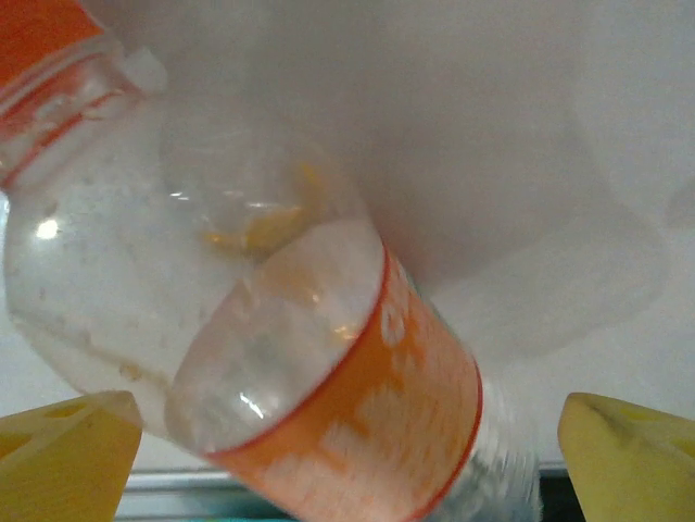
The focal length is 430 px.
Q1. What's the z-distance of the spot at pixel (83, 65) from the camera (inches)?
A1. 2.9 in

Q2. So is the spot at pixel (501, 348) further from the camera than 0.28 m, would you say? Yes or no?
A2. No

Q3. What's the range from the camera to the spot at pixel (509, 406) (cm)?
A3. 15.6 cm

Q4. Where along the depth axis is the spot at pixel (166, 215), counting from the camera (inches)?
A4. 3.2 in

